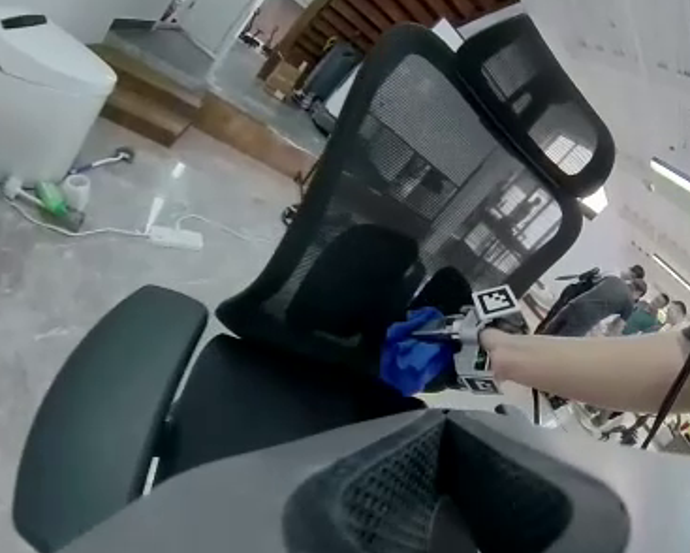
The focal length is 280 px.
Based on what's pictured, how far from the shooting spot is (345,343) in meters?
0.525

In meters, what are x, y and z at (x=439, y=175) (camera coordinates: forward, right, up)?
(0.411, 0.138, 0.158)

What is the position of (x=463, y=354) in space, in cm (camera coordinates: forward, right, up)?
(35.9, 15.7, -10.9)

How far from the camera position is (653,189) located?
2.096m

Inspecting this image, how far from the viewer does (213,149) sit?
78.42 inches

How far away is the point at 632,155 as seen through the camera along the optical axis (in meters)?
2.367

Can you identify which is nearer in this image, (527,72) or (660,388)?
(660,388)

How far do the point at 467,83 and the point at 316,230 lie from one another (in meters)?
0.314

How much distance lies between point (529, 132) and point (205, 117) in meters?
2.302

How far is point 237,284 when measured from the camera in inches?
48.82

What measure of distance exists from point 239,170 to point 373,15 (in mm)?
2771

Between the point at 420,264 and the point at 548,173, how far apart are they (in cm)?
29.4

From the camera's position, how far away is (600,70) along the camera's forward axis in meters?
1.612

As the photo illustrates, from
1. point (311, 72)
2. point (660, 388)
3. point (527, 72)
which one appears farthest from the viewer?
point (311, 72)

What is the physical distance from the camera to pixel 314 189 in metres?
0.386

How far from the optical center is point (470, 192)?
1.404ft

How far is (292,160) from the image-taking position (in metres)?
2.347

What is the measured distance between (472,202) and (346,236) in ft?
0.715

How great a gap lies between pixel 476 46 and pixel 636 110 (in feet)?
11.423

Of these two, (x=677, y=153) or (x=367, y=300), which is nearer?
(x=367, y=300)

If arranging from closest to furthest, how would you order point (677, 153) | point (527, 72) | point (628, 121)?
point (527, 72)
point (677, 153)
point (628, 121)

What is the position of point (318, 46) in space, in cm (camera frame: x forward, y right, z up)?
(357.7, -58.9, 323.0)

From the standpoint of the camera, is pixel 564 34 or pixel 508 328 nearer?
pixel 508 328
